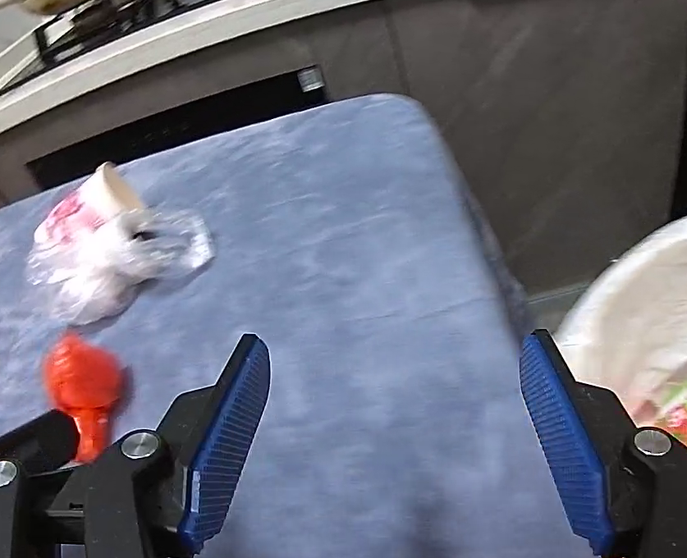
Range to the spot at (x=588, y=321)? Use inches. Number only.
9.6
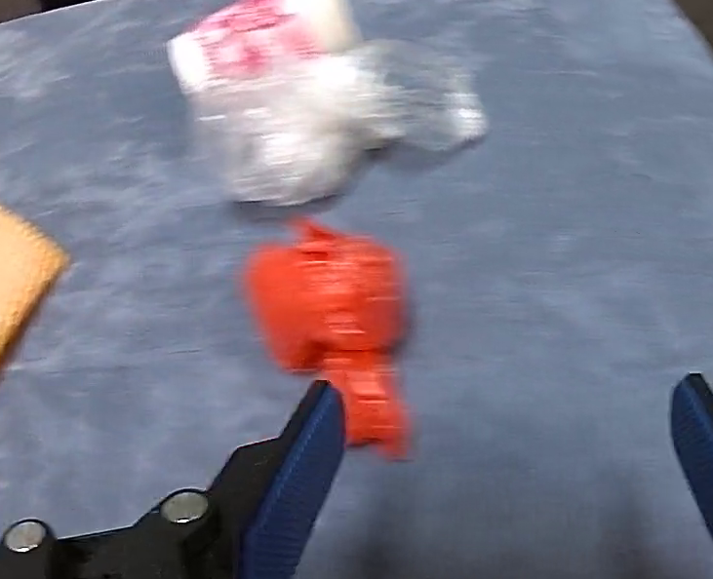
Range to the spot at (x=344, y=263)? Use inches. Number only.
7.9
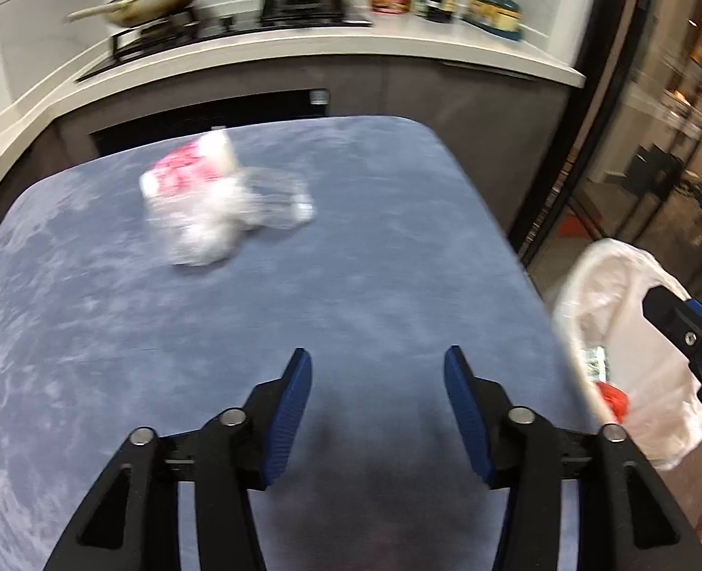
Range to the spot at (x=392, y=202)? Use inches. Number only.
11.9
